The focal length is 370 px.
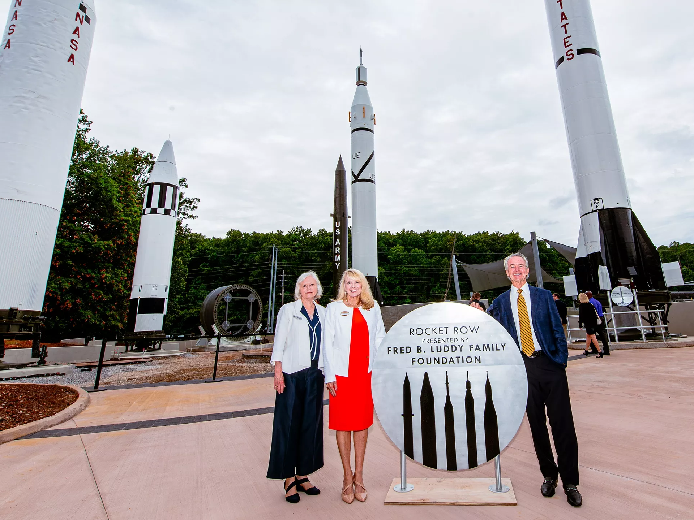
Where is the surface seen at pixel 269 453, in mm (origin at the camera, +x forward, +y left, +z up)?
(3701, 739, -1886)

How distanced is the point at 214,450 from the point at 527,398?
9.96ft

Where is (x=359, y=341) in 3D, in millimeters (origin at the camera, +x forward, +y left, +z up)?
(2785, -102, -609)

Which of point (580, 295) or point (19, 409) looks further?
point (580, 295)

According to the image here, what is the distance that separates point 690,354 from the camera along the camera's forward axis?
8.34m

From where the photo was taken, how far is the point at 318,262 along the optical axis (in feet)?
165

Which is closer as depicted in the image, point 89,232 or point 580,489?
point 580,489

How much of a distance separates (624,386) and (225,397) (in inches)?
256

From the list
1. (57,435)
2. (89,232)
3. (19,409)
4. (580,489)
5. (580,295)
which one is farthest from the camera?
(89,232)

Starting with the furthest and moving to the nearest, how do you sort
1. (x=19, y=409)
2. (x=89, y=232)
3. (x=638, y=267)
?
(x=89, y=232) > (x=638, y=267) > (x=19, y=409)

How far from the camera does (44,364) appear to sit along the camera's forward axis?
12.4 metres

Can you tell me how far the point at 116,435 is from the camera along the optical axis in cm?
457

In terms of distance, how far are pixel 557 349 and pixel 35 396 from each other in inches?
318

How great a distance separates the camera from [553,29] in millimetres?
14664

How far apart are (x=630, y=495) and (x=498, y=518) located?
2.91 ft

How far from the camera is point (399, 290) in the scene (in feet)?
161

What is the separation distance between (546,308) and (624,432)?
1.94 metres

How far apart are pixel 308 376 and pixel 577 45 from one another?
56.0 feet

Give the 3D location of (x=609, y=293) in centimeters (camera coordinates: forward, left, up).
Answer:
(1124, -837, -107)

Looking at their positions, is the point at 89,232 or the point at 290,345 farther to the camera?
the point at 89,232

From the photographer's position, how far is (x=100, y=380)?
9967mm

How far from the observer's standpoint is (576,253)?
47.6ft

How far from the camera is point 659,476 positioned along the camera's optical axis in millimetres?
2434
